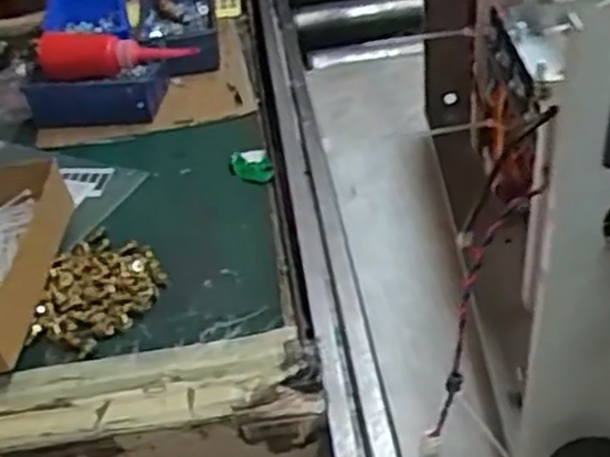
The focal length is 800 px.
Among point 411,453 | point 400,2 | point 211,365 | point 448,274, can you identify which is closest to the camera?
point 411,453

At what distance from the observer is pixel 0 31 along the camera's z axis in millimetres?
1153

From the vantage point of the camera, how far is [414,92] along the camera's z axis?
2.910 feet

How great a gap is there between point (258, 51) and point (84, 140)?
273 millimetres

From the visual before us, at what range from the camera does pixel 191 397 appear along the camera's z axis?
552mm

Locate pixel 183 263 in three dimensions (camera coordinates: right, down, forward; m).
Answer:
(-0.101, 0.029, 0.671)

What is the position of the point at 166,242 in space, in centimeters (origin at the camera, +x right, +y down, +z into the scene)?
(-12.0, 1.2, 69.6)

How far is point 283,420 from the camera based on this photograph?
550 millimetres

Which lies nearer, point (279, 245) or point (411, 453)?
point (411, 453)

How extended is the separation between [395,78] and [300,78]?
0.390 ft

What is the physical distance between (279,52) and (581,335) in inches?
29.78

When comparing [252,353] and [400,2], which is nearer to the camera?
[252,353]

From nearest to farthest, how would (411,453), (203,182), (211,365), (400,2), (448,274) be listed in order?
1. (411,453)
2. (211,365)
3. (448,274)
4. (203,182)
5. (400,2)

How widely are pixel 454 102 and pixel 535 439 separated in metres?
0.441

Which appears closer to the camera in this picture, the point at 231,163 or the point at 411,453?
the point at 411,453

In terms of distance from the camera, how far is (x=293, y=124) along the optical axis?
2.926 feet

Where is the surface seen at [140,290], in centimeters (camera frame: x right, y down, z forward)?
(-13.0, 4.9, 63.6)

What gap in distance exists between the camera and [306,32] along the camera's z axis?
1.138m

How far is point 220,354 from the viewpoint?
58.4 cm

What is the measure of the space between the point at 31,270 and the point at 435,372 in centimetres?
32.4

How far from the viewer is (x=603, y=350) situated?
1.301 feet

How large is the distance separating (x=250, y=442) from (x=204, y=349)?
0.257 ft

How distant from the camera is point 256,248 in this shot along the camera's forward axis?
26.81 inches
